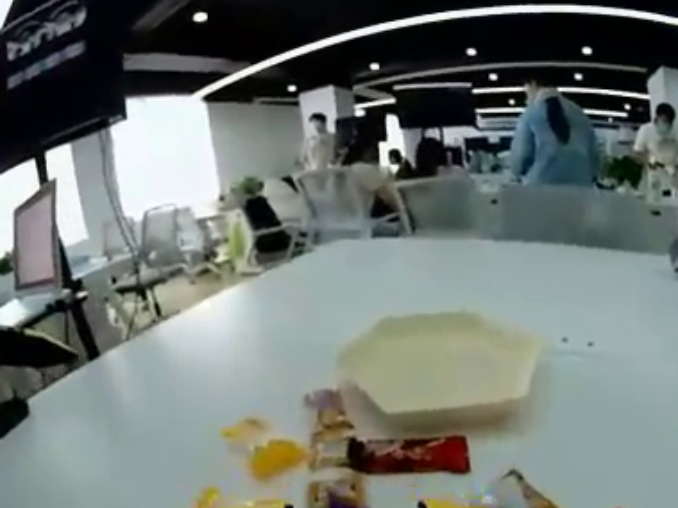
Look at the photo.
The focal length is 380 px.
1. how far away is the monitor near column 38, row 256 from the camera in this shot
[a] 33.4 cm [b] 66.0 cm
b
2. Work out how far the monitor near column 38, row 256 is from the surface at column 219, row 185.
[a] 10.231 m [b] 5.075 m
b
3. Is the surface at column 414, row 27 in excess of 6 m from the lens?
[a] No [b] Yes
a
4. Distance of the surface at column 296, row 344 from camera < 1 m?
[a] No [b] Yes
b
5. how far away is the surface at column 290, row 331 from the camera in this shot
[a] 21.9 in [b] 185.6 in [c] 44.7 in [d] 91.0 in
a
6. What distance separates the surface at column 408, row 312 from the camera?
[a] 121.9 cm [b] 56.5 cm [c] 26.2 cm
b
